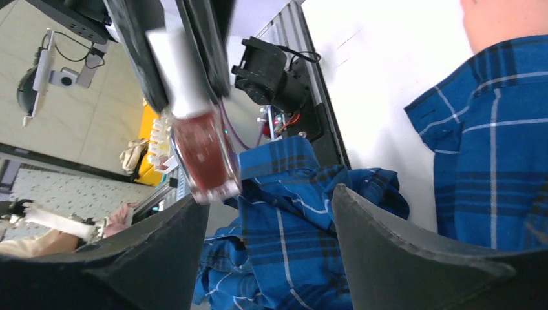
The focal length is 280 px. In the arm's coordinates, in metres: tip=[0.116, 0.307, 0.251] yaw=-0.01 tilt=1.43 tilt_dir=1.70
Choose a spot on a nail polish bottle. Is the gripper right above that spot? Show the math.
Nail polish bottle: pixel (206, 155)
Spot straight below the gripper: (430, 246)
Error right in the image ~ 0.016 m (measured in the arm's xy plane; from this camera angle, the point appears left of the landing spot)
Error up in the image ~ -0.004 m
Image right, in the arm's axes = (cos(yaw), sin(yaw)) = (cos(-0.01), sin(-0.01)) = (1.000, -0.010)
Image up, in the arm's axes = (-sin(yaw), cos(yaw)) = (0.010, 1.000)
Move = error right * image right + error up * image up = 0.016 * (1.000, -0.010) + (-0.004) * (0.010, 1.000) = (0.016, -0.004) m
Target = tip + move = (0.116, 0.307) + (0.016, -0.004) = (0.132, 0.303) m
Distance to move = sqrt(0.016**2 + (-0.004)**2) = 0.016 m
Lined up (within 0.02 m)? 0.016 < 0.02, so yes
